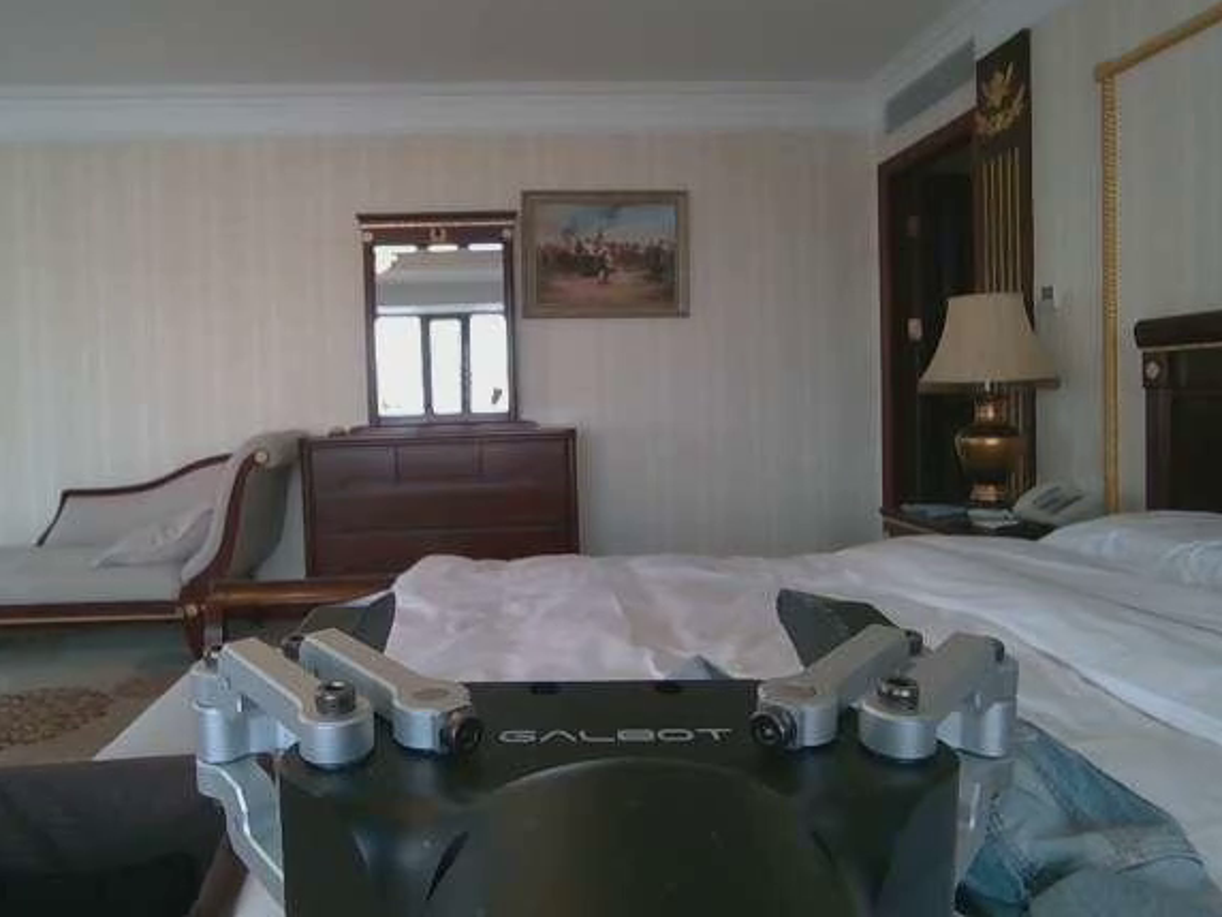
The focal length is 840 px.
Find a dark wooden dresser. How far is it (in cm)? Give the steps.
Position in the image: (396, 499)
Endpoints: (303, 506), (575, 493)
Apparent span = sqrt((575 - 303)**2 + (506 - 493)**2) = 272 px
True span ~ 114.5 cm
Depth = focal length * true span / apparent span = 840 * 114.5 / 272 = 353.6 cm
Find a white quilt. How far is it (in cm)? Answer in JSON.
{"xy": [1118, 650], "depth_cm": 117.9}
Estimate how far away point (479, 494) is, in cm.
358.5
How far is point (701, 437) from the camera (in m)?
4.118
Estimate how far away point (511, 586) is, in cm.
179.4
